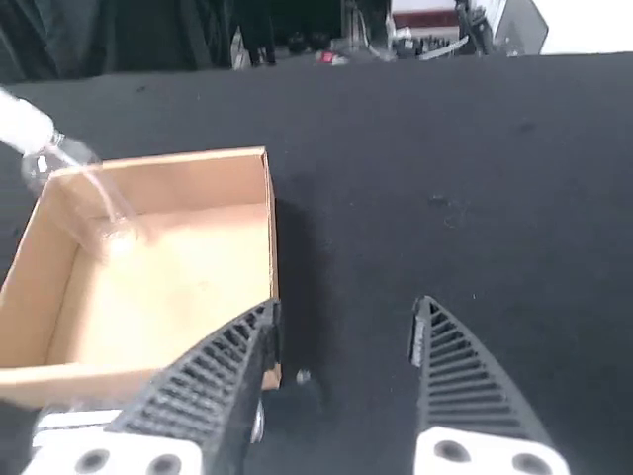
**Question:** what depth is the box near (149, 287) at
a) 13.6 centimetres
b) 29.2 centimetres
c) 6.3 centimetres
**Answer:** b)

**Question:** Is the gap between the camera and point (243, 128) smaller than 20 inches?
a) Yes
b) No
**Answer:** a)

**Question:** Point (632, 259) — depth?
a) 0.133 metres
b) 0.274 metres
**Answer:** b)

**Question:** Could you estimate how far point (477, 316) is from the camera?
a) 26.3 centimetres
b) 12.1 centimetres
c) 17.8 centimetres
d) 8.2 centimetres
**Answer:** a)

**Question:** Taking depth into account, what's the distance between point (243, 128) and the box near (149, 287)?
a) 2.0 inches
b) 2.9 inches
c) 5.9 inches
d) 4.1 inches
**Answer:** c)

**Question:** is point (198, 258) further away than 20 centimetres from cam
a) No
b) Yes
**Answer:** b)

